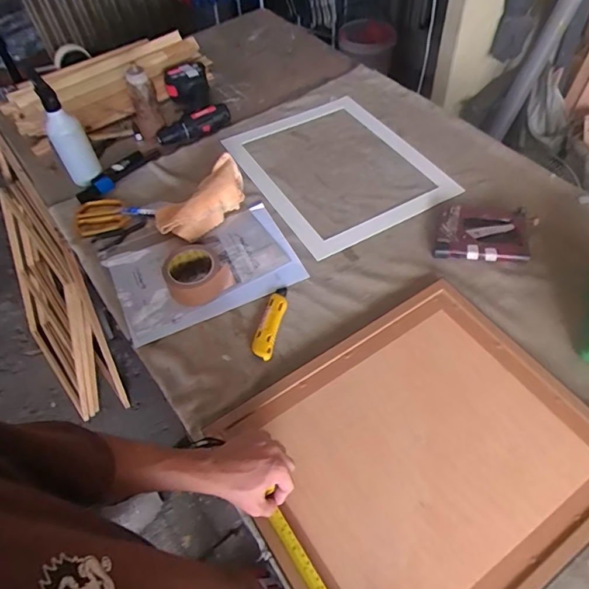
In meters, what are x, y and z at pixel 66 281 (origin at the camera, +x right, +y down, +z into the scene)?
(-0.568, -0.031, 1.156)

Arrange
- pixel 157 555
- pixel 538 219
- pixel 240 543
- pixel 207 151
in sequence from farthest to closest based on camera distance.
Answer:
pixel 240 543 > pixel 207 151 > pixel 538 219 > pixel 157 555

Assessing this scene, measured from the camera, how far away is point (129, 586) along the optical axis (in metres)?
0.35

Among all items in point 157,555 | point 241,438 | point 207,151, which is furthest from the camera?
point 207,151

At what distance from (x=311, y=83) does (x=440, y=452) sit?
106.3cm

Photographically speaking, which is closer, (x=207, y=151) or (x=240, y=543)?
(x=207, y=151)

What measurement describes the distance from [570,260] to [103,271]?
880 mm

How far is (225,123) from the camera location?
115.9 centimetres

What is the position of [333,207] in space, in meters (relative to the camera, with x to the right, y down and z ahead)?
(0.082, -0.184, 0.977)

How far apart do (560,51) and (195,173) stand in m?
1.27

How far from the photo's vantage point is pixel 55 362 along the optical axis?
5.639 feet

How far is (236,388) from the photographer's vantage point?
72.9cm

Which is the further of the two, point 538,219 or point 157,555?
point 538,219

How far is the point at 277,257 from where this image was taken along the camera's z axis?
90.4cm

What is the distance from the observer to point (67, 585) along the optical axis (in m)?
0.28

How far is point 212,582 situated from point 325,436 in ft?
0.80

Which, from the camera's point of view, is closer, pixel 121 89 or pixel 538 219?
pixel 538 219

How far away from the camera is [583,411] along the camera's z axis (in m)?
0.69

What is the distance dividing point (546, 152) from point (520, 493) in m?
1.41

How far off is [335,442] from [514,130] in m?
1.46

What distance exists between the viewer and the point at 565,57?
1511 mm

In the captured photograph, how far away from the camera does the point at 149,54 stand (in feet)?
4.23

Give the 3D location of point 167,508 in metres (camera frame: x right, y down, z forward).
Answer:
(-0.377, 0.634, 1.378)
